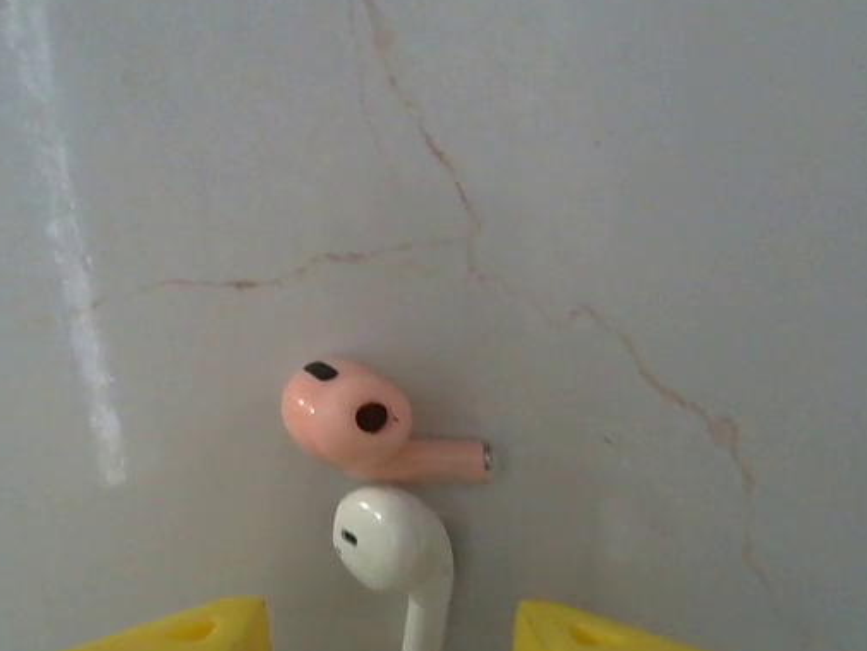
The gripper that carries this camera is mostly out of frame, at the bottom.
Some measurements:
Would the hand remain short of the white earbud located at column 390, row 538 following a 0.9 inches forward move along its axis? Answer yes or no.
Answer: no
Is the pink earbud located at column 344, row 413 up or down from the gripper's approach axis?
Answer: up
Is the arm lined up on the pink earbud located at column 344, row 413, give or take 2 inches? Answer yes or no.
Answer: yes
